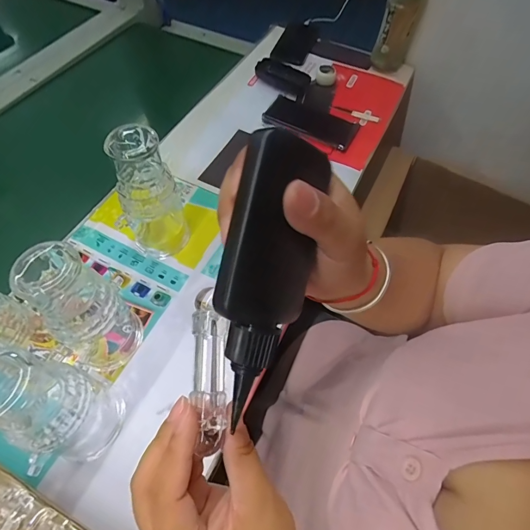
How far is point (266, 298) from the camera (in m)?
0.160
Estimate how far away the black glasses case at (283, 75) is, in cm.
69.7
